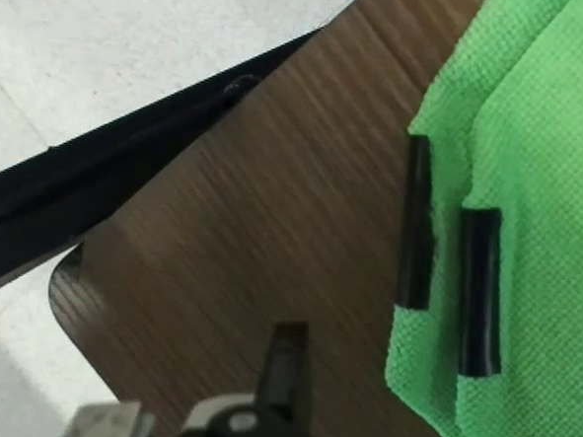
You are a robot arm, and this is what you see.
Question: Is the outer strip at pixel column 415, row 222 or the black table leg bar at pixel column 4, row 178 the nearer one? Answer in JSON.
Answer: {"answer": "outer strip"}

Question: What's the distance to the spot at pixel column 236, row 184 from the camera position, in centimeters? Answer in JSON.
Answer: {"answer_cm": 22.4}

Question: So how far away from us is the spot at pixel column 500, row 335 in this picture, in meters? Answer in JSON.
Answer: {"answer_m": 0.199}

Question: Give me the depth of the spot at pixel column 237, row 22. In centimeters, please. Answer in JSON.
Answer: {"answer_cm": 92.3}

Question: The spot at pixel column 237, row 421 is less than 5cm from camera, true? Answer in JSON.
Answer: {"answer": false}

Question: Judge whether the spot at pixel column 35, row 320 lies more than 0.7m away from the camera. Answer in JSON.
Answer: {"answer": true}

